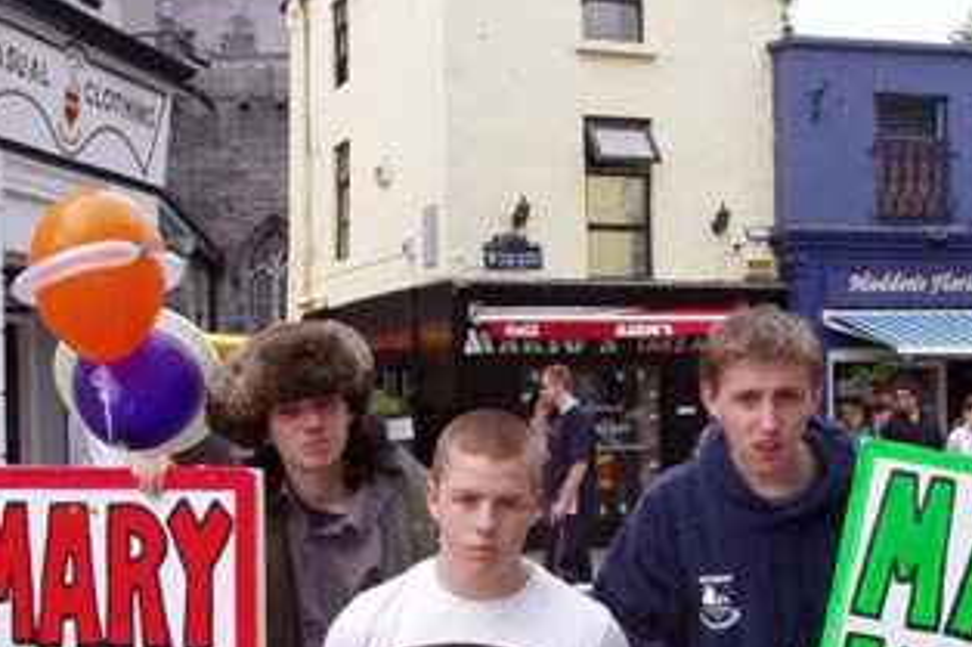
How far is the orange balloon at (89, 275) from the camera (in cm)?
297.5
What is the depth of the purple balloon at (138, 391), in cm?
310.5
